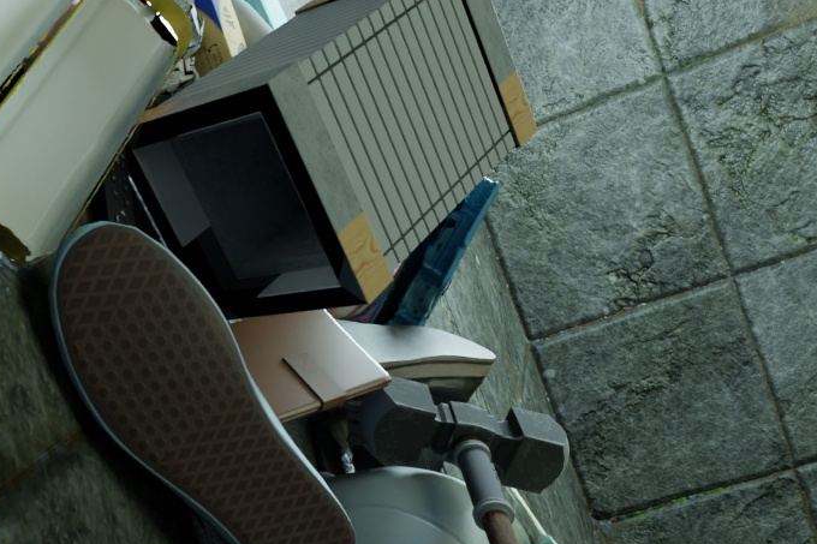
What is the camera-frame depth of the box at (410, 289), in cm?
96.3
